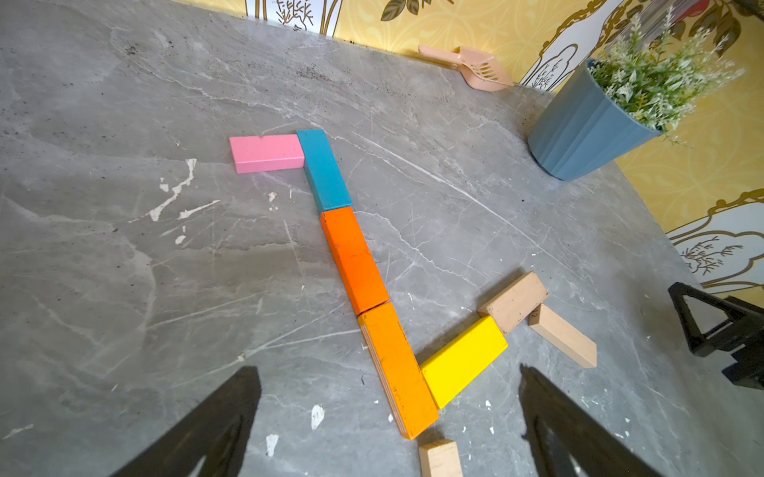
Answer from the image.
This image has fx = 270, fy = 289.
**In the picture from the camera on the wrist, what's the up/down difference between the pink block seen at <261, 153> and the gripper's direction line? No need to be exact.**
Up: 4 centimeters.

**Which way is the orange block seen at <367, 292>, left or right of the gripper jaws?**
Left.

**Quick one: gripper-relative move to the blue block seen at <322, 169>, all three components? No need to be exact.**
Left: 6 centimeters, up: 2 centimeters and forward: 19 centimeters.

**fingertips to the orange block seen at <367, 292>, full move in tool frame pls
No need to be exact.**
Left: 1 centimeter, down: 5 centimeters and forward: 11 centimeters.

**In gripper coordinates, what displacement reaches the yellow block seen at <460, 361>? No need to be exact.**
The fingertips will meet the yellow block seen at <460, 361> after a gripper-frame move of 6 centimeters to the right, 10 centimeters down and 9 centimeters forward.

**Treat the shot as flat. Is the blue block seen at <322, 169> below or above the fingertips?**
The blue block seen at <322, 169> appears above the fingertips in the shot.

